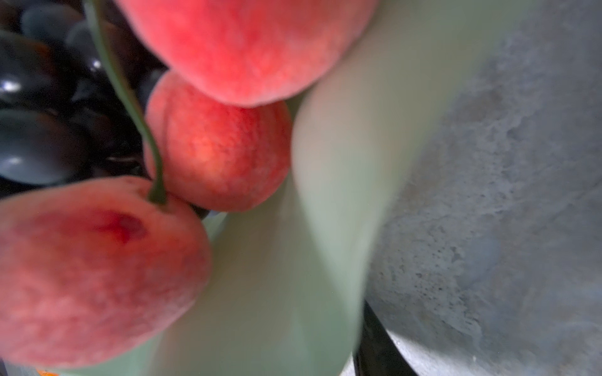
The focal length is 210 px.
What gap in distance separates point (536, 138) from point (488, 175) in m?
0.016

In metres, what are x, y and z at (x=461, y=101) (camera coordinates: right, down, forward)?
(0.050, -0.026, 0.070)

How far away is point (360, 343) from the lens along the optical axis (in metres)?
0.074

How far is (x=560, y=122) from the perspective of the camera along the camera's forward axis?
0.062 m

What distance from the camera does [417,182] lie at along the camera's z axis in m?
0.079

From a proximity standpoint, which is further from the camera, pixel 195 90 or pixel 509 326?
pixel 509 326

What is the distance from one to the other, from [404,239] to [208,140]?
0.250ft

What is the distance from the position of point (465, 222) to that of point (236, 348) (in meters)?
0.086

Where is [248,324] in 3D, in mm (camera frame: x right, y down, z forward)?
(-22, 48, 77)

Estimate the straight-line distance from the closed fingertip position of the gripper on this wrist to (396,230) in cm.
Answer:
5.0

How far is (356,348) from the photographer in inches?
3.27

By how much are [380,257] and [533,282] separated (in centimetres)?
4.8

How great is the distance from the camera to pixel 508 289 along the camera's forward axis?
0.239ft

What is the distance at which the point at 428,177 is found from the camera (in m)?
0.077

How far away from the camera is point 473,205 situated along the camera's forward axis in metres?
0.073

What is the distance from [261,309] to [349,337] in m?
0.038

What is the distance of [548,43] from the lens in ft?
0.197

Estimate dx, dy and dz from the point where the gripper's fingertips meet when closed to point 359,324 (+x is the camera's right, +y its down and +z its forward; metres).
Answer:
(0.019, -0.002, -0.016)

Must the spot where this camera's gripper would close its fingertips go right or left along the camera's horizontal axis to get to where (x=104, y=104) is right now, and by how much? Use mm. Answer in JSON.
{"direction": "left", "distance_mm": 66}

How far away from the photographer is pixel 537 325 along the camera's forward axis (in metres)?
0.071

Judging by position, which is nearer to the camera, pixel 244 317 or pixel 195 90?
pixel 195 90

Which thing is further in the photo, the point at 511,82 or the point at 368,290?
the point at 368,290

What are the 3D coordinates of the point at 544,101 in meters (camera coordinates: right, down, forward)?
(0.069, -0.023, 0.062)

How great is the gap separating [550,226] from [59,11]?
16.4cm
